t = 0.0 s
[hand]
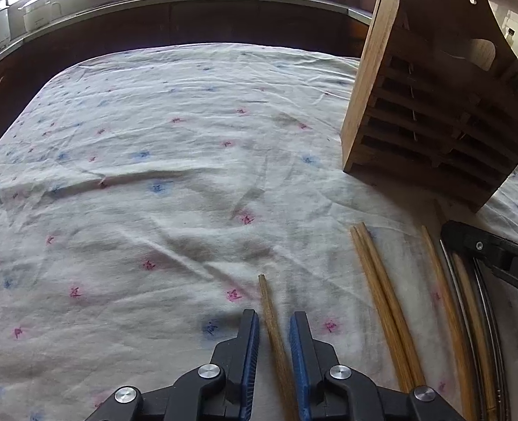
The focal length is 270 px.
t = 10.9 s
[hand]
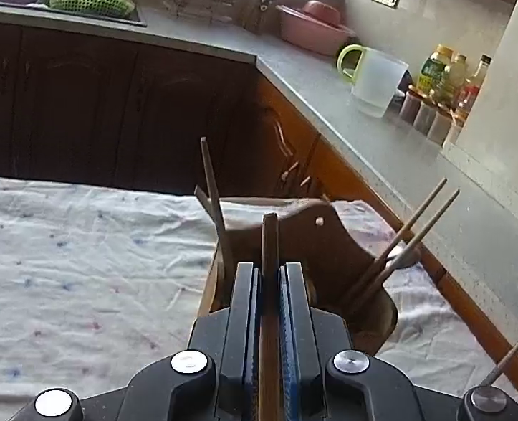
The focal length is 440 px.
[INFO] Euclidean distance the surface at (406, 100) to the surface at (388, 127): 9 in
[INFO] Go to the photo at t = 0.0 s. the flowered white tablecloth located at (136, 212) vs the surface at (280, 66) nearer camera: The flowered white tablecloth located at (136, 212)
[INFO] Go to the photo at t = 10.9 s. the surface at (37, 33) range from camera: 46 in
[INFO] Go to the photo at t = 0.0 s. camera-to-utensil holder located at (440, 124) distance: 7 in
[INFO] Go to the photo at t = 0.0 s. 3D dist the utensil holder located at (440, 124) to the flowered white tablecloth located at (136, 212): 9 in
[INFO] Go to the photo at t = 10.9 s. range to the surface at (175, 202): 26 in
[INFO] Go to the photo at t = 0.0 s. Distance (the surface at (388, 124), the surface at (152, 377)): 9 in
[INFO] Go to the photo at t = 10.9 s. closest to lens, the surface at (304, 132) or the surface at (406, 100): The surface at (304, 132)
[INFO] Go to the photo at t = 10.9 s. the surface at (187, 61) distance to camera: 54 in
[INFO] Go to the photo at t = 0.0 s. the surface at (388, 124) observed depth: 7 in
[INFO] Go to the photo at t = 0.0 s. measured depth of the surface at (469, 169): 7 in
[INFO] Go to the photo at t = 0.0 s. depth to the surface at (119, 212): 7 in
